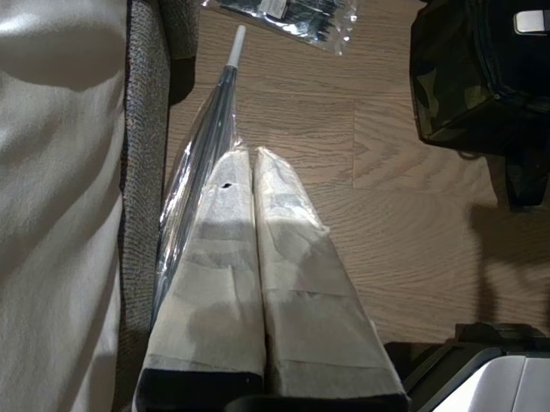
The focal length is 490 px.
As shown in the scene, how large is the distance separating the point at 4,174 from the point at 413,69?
66.7cm

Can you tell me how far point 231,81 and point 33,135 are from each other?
521 mm

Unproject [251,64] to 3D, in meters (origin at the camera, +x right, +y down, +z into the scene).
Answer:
(-0.037, -0.208, 0.708)

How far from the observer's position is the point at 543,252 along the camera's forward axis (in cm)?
73.4

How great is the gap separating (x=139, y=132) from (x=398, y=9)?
54.5 centimetres

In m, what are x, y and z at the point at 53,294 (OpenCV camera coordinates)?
(-0.101, 0.041, 0.210)

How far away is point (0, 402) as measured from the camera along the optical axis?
163 mm

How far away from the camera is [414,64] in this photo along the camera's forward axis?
73.1 cm

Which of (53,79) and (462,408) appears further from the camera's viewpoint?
(462,408)

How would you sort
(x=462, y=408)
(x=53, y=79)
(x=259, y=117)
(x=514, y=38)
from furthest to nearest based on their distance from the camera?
(x=259, y=117) → (x=514, y=38) → (x=462, y=408) → (x=53, y=79)

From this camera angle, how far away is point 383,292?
697 mm

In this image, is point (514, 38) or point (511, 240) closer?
point (514, 38)

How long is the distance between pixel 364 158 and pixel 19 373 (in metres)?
0.595

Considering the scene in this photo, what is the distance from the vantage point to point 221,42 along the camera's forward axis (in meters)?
0.692

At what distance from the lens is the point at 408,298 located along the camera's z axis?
0.699 m

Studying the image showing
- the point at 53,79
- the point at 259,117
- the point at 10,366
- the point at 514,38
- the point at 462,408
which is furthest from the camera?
the point at 259,117

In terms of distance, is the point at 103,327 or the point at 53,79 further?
the point at 103,327

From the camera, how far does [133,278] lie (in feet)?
1.115

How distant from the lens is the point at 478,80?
1.947 feet

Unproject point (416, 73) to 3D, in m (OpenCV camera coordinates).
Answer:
(0.197, -0.190, 0.722)

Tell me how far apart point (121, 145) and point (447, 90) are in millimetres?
490

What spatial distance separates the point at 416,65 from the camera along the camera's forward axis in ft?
2.368

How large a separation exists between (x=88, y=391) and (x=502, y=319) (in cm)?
61.9
